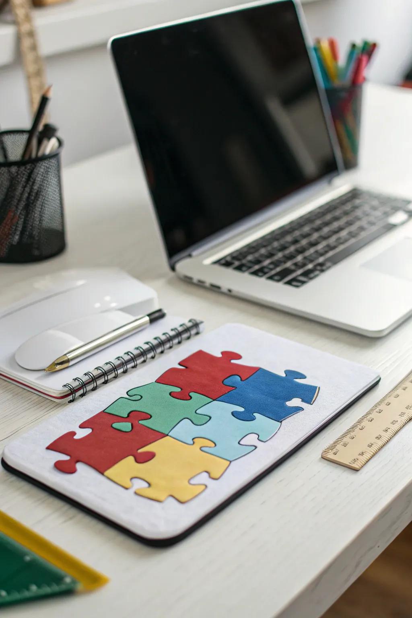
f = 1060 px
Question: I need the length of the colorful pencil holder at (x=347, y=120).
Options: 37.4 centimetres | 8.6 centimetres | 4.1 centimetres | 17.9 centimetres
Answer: 8.6 centimetres

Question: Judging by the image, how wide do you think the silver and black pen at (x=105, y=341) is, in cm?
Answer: 0.8 centimetres

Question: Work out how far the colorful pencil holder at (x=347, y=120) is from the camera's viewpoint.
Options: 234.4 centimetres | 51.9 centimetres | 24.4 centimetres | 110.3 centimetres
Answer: 110.3 centimetres

